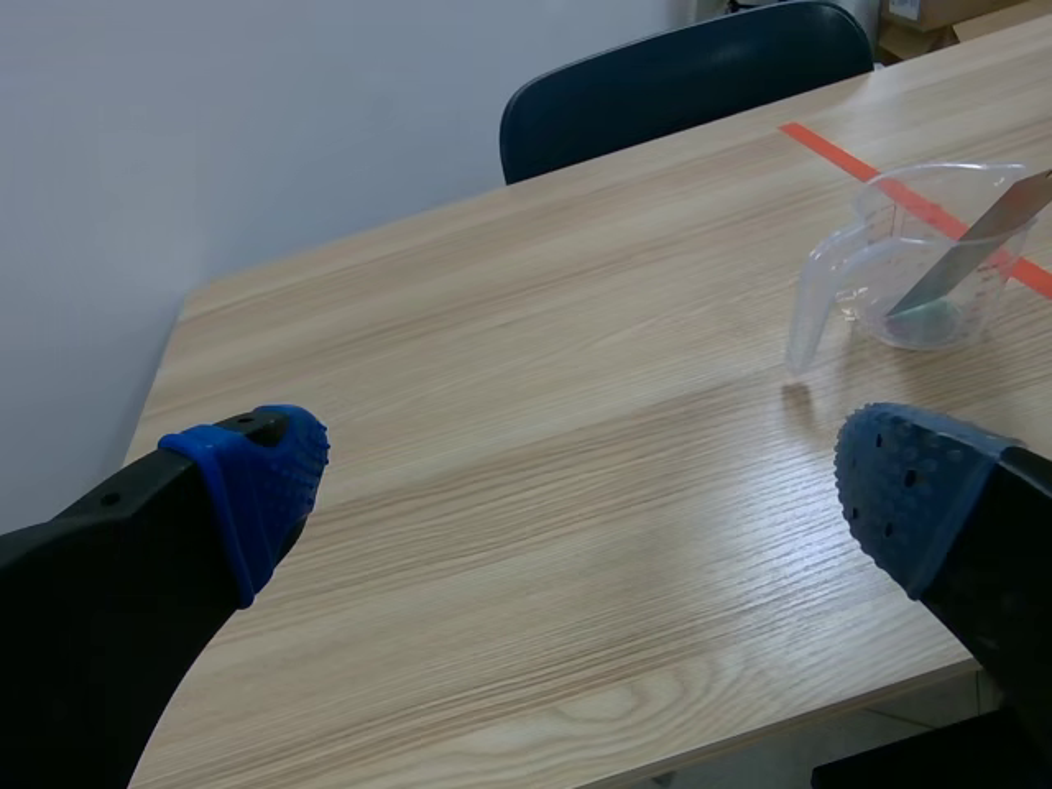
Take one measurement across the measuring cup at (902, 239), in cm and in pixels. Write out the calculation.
Physical span ≈ 11.2 cm
Edge pixels: (891, 171), (920, 348)
Span in the image = √((920 − 891)² + (348 − 171)²) = 179 px
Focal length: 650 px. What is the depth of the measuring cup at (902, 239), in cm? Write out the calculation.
Distance = focal length × physical span ÷ span in the image = 650 × 11.2 ÷ 179 = 40.7 cm
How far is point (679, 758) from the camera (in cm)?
27.9
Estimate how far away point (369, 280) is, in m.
0.631
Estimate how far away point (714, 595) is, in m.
0.326
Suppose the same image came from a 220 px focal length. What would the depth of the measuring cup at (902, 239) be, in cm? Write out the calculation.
Distance = focal length × physical span ÷ span in the image = 220 × 11.2 ÷ 179 = 13.8 cm
